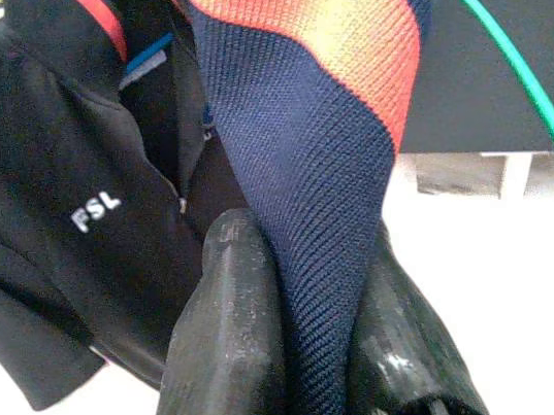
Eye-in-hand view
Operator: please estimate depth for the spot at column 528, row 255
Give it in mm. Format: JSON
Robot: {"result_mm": 844}
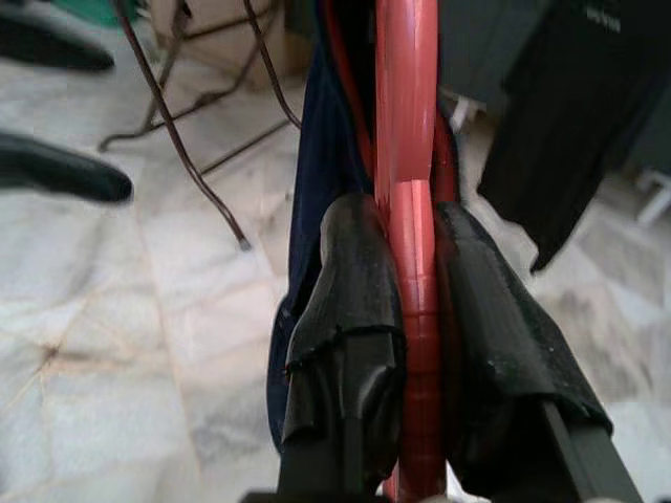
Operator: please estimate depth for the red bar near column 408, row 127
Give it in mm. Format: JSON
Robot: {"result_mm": 72}
